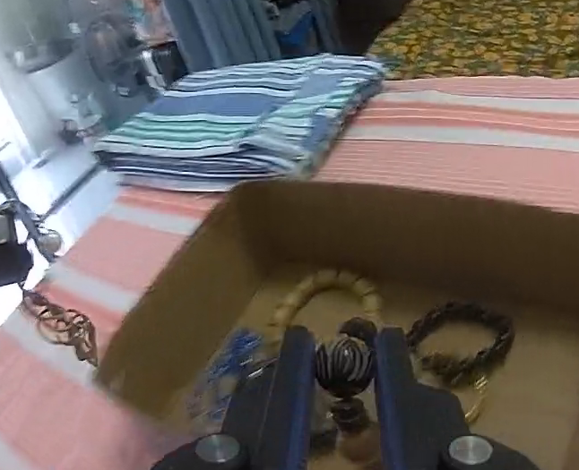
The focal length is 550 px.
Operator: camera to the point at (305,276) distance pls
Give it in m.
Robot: 0.454m
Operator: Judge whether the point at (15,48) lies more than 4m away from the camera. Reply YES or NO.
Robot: NO
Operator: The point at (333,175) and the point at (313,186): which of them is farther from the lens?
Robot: the point at (333,175)
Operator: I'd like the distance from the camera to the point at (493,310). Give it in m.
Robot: 0.361m
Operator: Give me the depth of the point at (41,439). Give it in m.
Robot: 0.408m
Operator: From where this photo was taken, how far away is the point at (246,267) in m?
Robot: 0.450m
